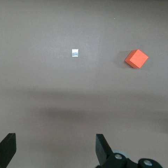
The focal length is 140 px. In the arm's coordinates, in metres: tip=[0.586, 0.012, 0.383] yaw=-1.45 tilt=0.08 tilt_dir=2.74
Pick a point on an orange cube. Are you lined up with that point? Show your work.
Orange cube: pixel (136, 58)
Going straight down, the gripper lands at: (66, 85)
Offset right in the image ≈ 0.254 m
Offset up in the image ≈ 0.098 m
Image right, in the arm's axes = (cos(yaw), sin(yaw)) = (cos(-1.45), sin(-1.45)) = (0.121, -0.993)
Image up, in the arm's axes = (-sin(yaw), cos(yaw)) = (0.993, 0.121)
Move = offset right · image right + offset up · image up = 0.254 · (0.121, -0.993) + 0.098 · (0.993, 0.121) = (0.128, -0.240) m
Goal = tip + move = (0.586, 0.012) + (0.128, -0.240) = (0.714, -0.228) m
Length of the move = √(0.128² + (-0.240)²) = 0.272 m
Lined up (within 0.02 m)? 0.272 ≥ 0.02, so no
